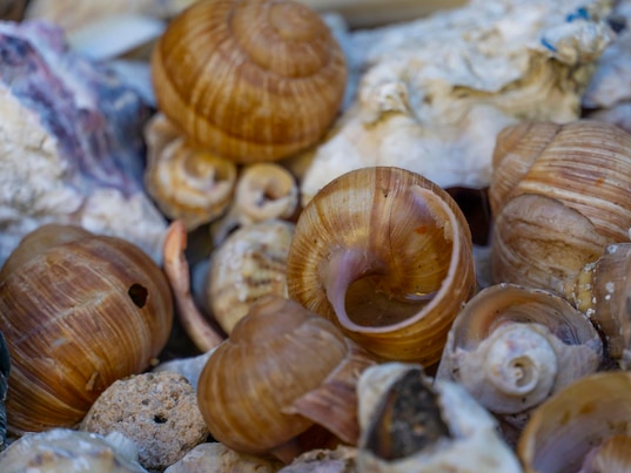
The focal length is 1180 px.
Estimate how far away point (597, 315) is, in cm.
21.4
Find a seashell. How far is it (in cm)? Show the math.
Position in the image: (383, 261)
Endpoints: (329, 183), (442, 345)
Size in the image = sqrt((442 - 329)**2 + (345 - 183)**2) = 198 px
Real size ~ 3.6 cm
Depth = focal length * real size / size in the image = 1180 * 3.6 / 198 = 21.5 cm
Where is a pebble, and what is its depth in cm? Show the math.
Position in the image: (150, 417)
Endpoints: (94, 403), (208, 431)
Size in the image = sqrt((208 - 94)**2 + (431 - 403)**2) = 117 px
Real size ~ 2.2 cm
Depth = focal length * real size / size in the image = 1180 * 2.2 / 117 = 22.2 cm
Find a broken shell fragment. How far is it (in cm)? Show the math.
Position in the image: (518, 348)
Endpoints: (442, 357), (599, 337)
Size in the image = sqrt((599 - 442)**2 + (357 - 337)**2) = 158 px
Real size ~ 2.7 cm
Depth = focal length * real size / size in the image = 1180 * 2.7 / 158 = 20.2 cm
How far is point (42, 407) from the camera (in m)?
0.231
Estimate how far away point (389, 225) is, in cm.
21.7
